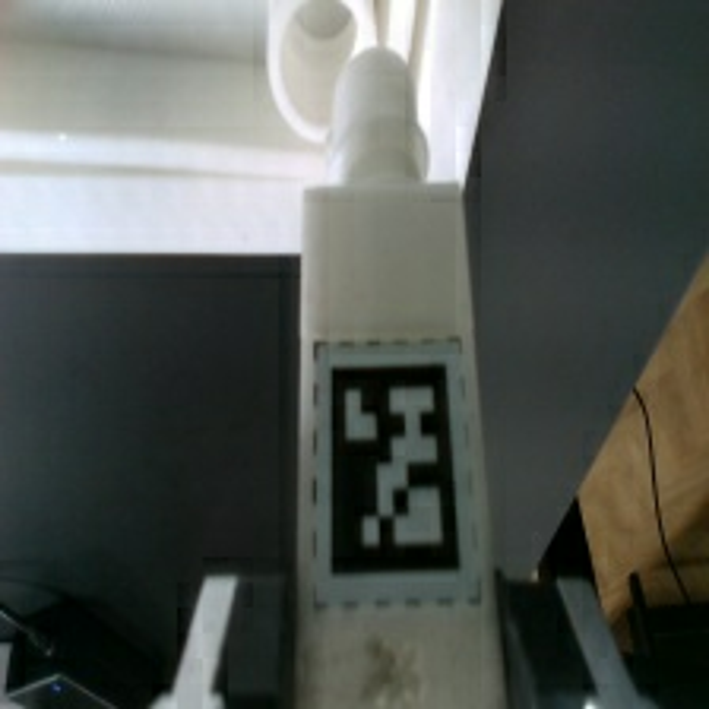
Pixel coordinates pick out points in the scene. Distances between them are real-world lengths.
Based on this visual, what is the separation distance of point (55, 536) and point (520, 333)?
0.29 metres

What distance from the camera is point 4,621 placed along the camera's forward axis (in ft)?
1.18

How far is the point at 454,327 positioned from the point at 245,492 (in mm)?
254

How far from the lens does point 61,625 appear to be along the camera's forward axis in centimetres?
36.0

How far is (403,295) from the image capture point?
8.1 centimetres

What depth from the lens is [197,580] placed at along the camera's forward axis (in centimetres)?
36.3

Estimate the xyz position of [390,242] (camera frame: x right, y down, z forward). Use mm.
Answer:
(5, -10, 83)

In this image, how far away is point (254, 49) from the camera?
6.86 inches

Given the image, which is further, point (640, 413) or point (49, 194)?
point (640, 413)

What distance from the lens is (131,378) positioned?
251mm

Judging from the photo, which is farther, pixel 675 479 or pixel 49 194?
pixel 675 479

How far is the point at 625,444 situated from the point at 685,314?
33.3 cm

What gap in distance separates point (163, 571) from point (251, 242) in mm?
229

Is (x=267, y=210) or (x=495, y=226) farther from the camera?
(x=495, y=226)

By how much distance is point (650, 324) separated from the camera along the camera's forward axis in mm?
273

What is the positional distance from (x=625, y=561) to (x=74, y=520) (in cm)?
218.0

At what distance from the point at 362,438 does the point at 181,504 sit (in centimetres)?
26.6

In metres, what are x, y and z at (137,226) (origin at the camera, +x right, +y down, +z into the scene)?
(-0.074, -0.023, 0.168)

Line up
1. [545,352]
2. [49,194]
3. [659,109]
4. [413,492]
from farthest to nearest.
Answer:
[545,352] > [659,109] > [49,194] > [413,492]

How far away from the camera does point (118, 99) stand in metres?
0.17

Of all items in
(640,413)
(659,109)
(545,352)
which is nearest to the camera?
(659,109)

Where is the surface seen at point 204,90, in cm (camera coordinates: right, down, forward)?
(-5.3, -5.0, 17.1)

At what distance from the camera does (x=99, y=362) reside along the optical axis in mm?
244
